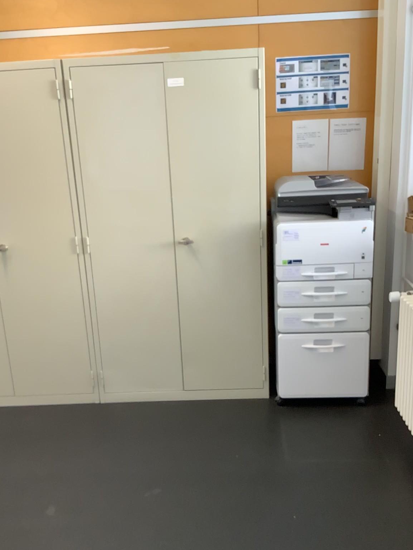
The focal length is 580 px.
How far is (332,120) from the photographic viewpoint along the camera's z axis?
11.2 ft

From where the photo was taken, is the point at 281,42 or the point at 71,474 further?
the point at 281,42

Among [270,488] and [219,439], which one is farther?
[219,439]

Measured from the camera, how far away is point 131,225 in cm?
311

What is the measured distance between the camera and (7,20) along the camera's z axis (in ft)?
10.9

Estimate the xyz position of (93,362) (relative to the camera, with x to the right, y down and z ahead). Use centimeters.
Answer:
(-65, 50, 332)

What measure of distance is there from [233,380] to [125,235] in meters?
1.04

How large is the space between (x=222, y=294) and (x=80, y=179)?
984mm

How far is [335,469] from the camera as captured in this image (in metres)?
2.62

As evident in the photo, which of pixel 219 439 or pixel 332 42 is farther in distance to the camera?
pixel 332 42

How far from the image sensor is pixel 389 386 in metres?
3.44

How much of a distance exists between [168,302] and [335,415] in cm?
110

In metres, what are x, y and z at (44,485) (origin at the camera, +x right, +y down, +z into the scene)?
(-0.73, 0.96, 2.60)

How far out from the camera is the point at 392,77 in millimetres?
3062

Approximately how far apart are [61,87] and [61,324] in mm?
1278

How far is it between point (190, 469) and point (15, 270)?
1459 mm

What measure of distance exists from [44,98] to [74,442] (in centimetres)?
177

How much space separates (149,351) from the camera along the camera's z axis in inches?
130

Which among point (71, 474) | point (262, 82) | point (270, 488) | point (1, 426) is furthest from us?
point (1, 426)

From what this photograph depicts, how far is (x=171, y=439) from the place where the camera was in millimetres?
2943

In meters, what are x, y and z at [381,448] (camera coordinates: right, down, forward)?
(0.84, 0.84, 2.77)

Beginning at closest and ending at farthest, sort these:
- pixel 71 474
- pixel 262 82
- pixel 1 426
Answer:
1. pixel 71 474
2. pixel 262 82
3. pixel 1 426

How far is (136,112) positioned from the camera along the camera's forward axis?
9.67 feet
